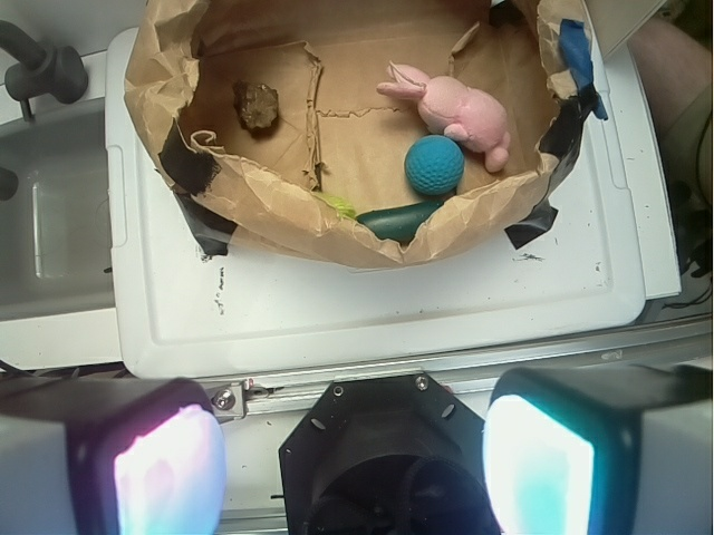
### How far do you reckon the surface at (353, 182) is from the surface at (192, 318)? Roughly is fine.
About 159 millimeters.

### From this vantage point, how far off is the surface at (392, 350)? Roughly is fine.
About 269 millimeters.

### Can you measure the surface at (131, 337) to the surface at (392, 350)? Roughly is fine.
About 201 millimeters.

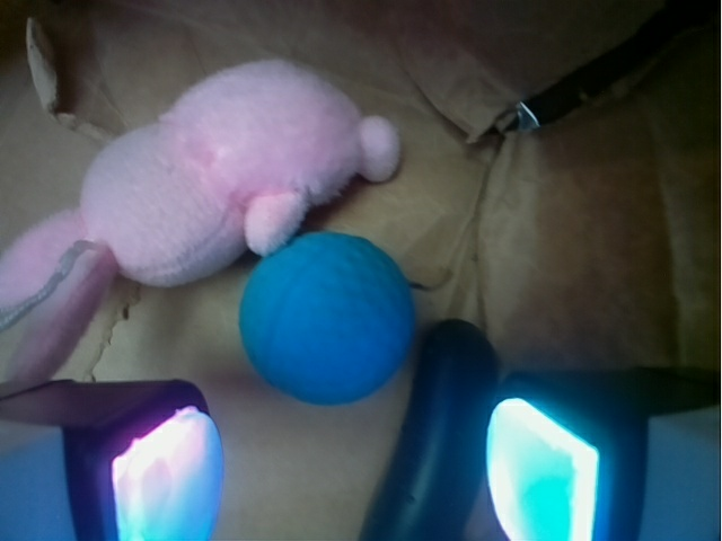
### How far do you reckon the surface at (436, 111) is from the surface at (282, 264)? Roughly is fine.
About 79 millimeters.

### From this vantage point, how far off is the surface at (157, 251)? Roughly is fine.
About 69 millimeters.

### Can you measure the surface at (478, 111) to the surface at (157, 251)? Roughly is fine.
About 94 millimeters.

